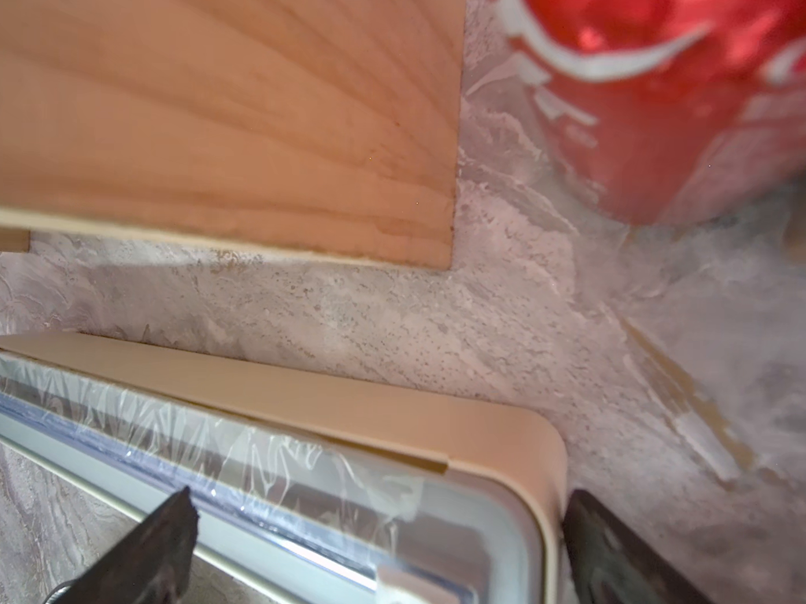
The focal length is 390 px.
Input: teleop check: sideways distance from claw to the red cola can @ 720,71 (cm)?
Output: right by 3.3 cm
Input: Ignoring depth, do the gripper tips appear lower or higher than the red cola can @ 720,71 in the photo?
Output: lower
